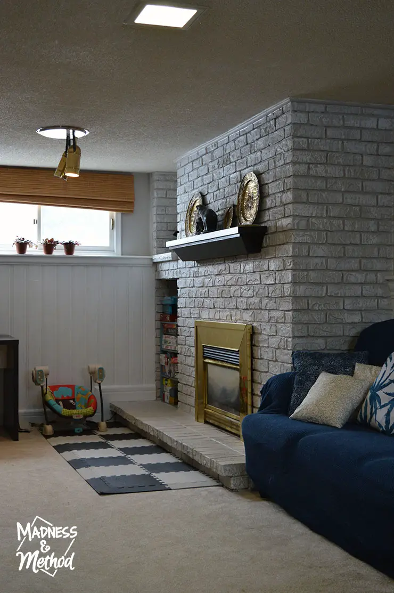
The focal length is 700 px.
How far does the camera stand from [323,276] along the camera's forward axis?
4.28 m

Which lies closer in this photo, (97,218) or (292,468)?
(292,468)

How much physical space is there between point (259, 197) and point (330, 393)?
1.52m

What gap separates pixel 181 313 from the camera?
19.8 ft

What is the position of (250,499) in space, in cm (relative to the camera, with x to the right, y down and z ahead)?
(30, 113, 387)

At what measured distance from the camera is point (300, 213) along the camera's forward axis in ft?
13.9

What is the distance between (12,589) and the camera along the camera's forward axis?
268cm

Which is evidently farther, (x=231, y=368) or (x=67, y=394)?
(x=67, y=394)

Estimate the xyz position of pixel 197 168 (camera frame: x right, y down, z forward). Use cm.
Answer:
(1, -104, 565)

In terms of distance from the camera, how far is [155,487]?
411 centimetres

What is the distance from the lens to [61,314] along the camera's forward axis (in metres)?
6.42

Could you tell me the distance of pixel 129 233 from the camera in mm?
6816

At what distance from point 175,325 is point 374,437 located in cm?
328

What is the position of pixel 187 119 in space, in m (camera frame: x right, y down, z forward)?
(-0.06, -1.18, 4.64)

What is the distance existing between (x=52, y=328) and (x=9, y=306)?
0.43 metres

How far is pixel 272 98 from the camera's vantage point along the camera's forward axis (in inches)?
164

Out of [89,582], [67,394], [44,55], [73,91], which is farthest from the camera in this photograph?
[67,394]

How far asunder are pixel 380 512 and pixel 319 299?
1746 millimetres

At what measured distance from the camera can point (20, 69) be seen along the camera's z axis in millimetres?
3592

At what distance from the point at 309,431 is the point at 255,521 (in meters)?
0.53

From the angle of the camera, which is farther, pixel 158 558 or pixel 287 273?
pixel 287 273

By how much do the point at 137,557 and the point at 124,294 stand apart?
3840 millimetres

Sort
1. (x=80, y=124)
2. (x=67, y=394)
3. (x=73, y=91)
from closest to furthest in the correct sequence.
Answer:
(x=73, y=91)
(x=80, y=124)
(x=67, y=394)
